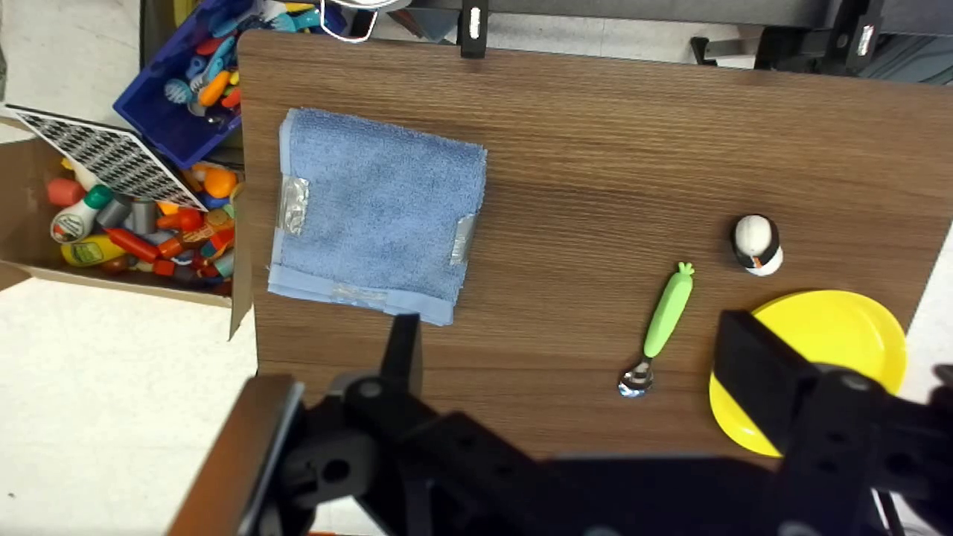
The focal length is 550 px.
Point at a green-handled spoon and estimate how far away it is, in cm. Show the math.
Location: (668, 313)
Edge pixels: (627, 398), (692, 264)
Size in pixels = √((692 − 627)² + (398 − 264)²) = 149 px
Actual size ≈ 15.1 cm
Depth = focal length × actual size ÷ size in pixels = 550 × 15.1 ÷ 149 = 55.7 cm
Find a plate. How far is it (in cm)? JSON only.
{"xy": [840, 328], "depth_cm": 52.1}
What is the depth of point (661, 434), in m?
0.569
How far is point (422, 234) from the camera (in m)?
0.488
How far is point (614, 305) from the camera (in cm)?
52.0
